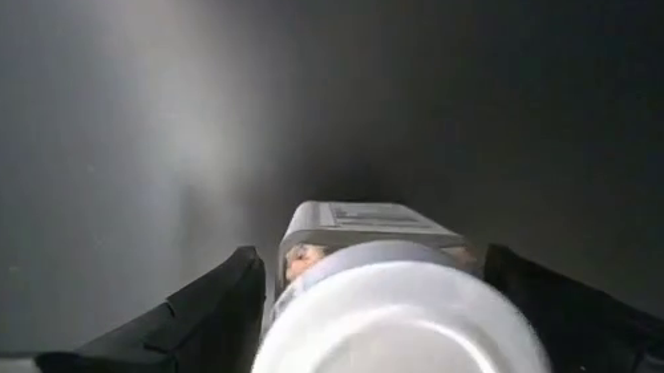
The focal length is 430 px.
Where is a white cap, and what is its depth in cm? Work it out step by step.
Position in the image: (400, 348)
Opposite edges: (267, 335), (534, 335)
Size in pixels = 534 - 267 = 267 px
Real size: about 3.9 cm
Depth = focal length * real size / size in pixels = 430 * 3.9 / 267 = 6.3 cm
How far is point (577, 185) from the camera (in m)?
0.175
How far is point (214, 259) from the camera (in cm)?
17.0
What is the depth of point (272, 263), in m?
0.171
